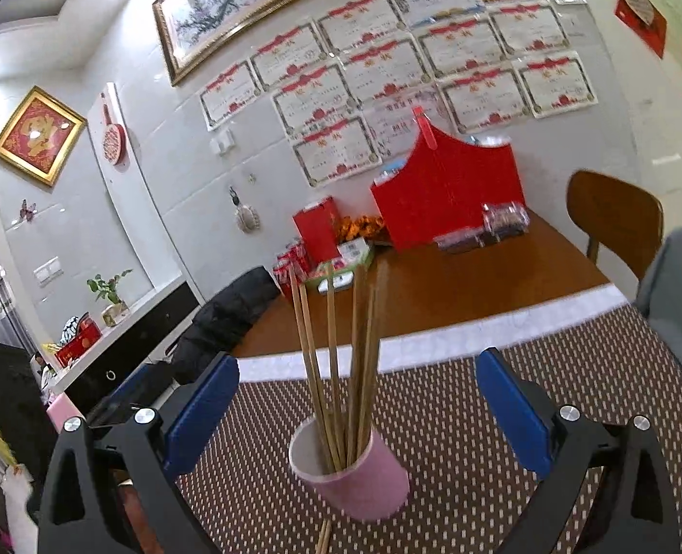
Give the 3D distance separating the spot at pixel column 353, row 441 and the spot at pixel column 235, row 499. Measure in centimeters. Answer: 23.4
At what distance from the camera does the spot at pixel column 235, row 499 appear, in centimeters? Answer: 30.0
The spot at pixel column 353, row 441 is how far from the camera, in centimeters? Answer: 22.7
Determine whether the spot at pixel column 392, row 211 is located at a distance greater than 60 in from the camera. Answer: No
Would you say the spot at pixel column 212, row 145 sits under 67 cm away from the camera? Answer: No
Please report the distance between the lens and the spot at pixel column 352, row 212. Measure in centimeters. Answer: 104.7
